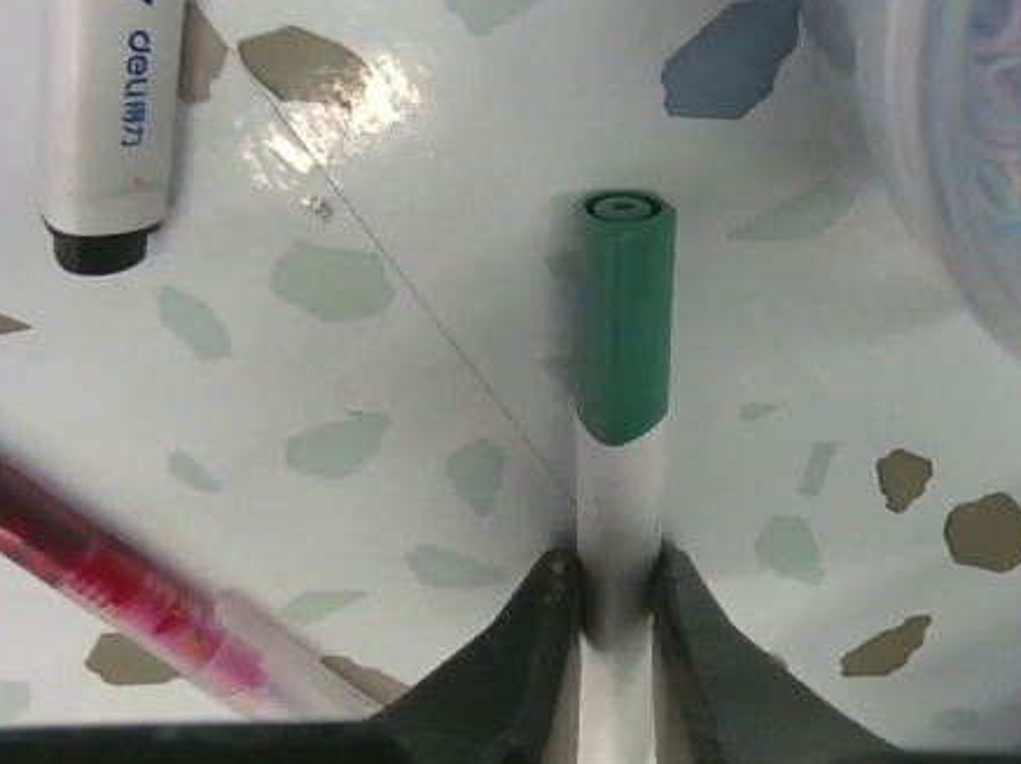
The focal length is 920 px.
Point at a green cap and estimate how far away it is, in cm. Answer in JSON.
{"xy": [622, 227], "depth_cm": 10.5}
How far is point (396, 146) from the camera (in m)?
0.107
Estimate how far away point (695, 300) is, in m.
0.121
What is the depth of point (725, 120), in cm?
10.6
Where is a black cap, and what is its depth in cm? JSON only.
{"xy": [108, 253], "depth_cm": 10.3}
